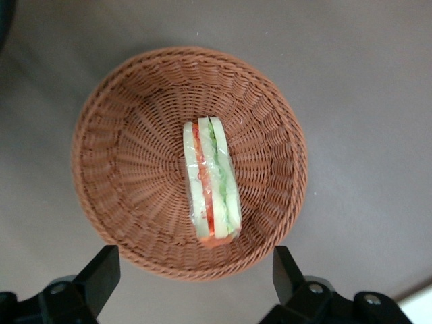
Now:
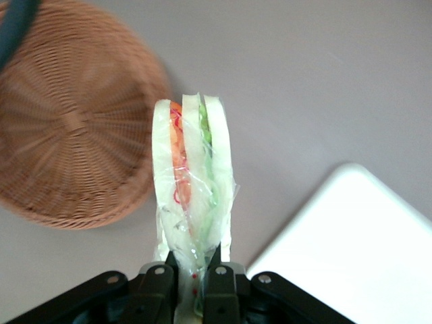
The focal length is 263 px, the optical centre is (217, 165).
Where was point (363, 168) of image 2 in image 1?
out of view
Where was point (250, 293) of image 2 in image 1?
on the gripper
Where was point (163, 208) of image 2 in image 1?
moved
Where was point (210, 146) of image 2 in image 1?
moved
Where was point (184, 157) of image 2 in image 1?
moved
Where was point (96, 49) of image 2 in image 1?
[234, 104]
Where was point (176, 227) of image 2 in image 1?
moved
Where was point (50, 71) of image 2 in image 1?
[180, 114]
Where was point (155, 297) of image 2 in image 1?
on the gripper
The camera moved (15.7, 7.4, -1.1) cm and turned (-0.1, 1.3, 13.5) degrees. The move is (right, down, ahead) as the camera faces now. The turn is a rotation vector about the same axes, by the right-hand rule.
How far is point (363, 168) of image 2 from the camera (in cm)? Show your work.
Same point in image 1: out of view, so can't triangulate
Estimated depth ≈ 39.1 cm
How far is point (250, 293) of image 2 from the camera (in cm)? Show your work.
Same point in image 1: it moves with the camera, so can't triangulate
Estimated depth ≈ 10.7 cm
